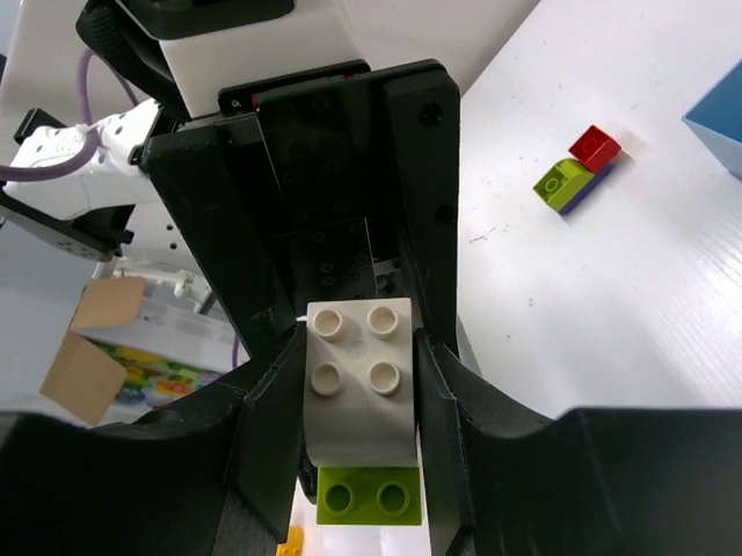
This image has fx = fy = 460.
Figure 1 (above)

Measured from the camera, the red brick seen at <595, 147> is 41.4 centimetres away.
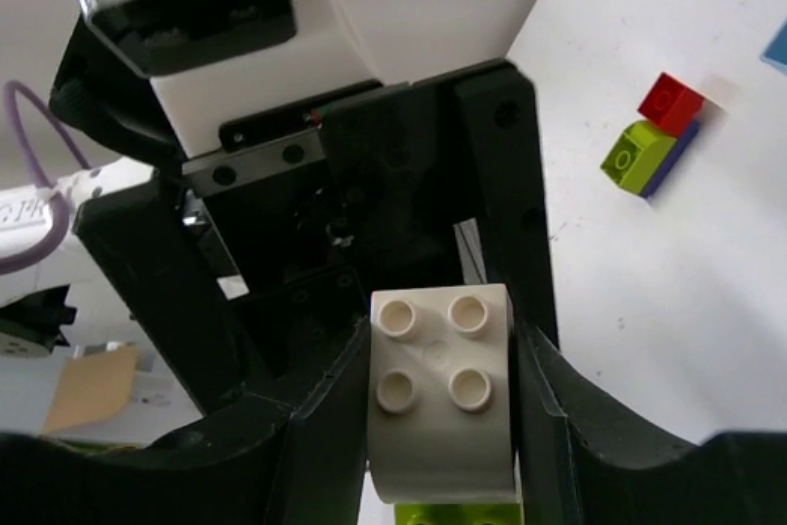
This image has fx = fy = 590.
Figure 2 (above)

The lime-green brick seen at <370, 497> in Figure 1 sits 13.4 centimetres from the camera.
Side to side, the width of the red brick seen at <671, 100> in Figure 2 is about 3.7 centimetres.
